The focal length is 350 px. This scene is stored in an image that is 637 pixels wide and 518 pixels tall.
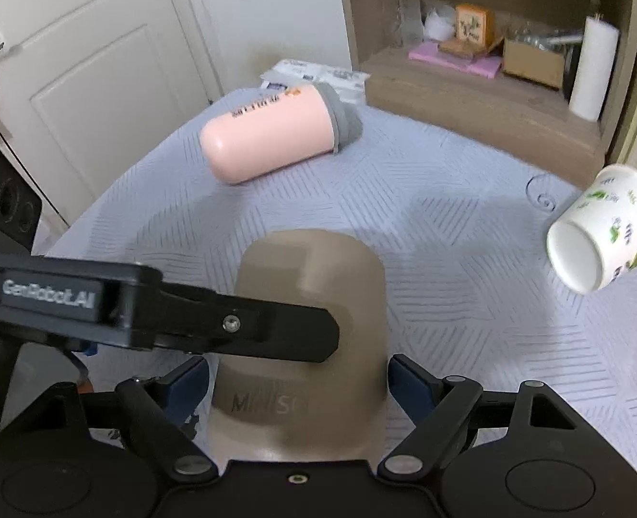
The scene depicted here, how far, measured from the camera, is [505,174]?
261 millimetres

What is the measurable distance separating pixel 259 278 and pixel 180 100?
53.76 inches

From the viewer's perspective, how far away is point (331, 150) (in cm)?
30.5

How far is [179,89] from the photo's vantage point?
1.198 meters

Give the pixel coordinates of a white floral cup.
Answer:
[606, 236]

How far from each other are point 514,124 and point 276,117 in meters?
0.420

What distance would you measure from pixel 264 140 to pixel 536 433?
0.256 m

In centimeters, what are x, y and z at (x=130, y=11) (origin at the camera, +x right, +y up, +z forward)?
(-61.5, 85.9, 86.9)

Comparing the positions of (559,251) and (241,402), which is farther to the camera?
(559,251)

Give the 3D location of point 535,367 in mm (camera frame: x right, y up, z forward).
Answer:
(125, -59, 170)

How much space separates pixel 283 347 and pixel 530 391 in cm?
7.4

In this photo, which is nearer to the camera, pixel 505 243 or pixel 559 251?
pixel 559 251

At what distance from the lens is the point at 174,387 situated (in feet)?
0.311

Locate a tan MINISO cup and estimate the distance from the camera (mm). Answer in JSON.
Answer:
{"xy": [335, 396], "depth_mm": 108}

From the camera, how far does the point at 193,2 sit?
1032 mm

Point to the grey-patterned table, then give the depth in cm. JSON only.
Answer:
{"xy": [469, 323], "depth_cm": 19.3}

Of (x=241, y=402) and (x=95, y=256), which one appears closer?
(x=241, y=402)

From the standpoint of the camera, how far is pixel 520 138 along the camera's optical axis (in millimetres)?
485

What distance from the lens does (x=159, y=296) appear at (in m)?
0.079

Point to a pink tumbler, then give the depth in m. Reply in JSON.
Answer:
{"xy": [270, 133], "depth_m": 0.262}

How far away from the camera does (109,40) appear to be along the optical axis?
869 mm
